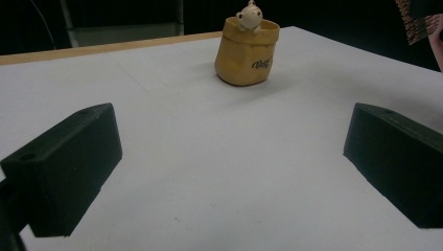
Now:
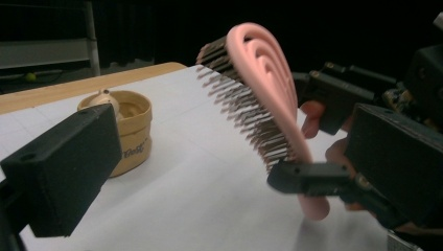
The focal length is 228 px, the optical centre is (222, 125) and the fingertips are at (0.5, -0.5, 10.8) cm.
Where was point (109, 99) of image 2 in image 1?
[256, 8]
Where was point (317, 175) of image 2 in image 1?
out of view
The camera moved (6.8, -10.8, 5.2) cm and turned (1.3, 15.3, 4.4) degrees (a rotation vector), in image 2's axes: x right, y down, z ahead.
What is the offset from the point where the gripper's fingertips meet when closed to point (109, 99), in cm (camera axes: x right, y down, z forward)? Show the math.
In image 1: (256, 8)
Lens distortion: small
Without the rotation = (256, 8) rotated by (-1.3, -15.3, -4.4) degrees = (186, 14)
Parallax in y = 14 - 99 = -85 px
Pixels from centre = 14 - 125 = -111 px
Depth = (focal length * move down - pixels from centre * move ahead) / parallax = (228 * (-10.8) - (-111) * 5.2) / (-85) = (-2462.4 - (-577.2)) / (-85) = -1885.2 / (-85) = 22.2 cm
Right of the camera = (x - centre x) * depth / focal length = (109 - 222) * 22.2 / 228 = -11.0 cm
Down from the camera = (y - centre y) * depth / focal length = (99 - 125) * 22.2 / 228 = -2.5 cm
Offset = (right, down, depth) - fingertips = (-11.0, -2.5, 22.2) - (0.5, -0.5, 10.8) = (-11.5, -2.0, 11.4) cm
Between the fingers? no
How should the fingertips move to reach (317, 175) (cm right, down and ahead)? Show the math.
In image 1: out of view, so can't triangulate
Depth by eye: about 12.0 cm
Right of the camera = (x - centre x) * depth / focal length = (317 - 222) * 12.0 / 228 = 5.0 cm
Down from the camera = (y - centre y) * depth / focal length = (175 - 125) * 12.0 / 228 = 2.6 cm
Offset = (right, down, depth) - fingertips = (5.0, 2.6, 12.0) - (0.5, -0.5, 10.8) = (4.5, 3.1, 1.2) cm
Between the fingers? no
